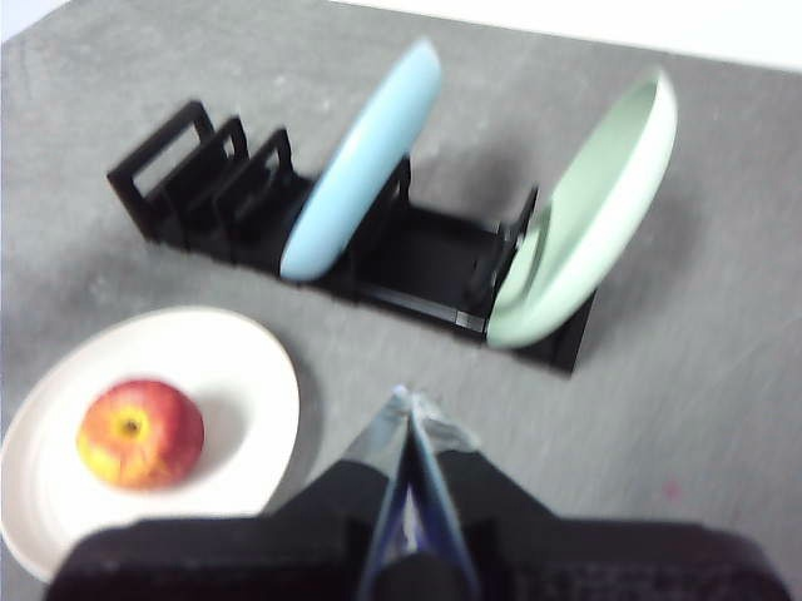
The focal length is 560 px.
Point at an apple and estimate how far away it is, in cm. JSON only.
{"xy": [140, 432], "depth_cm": 33.6}
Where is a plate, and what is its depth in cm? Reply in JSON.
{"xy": [213, 353], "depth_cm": 43.4}
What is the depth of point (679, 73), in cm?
63.3
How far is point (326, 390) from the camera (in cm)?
42.3
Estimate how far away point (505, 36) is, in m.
0.711
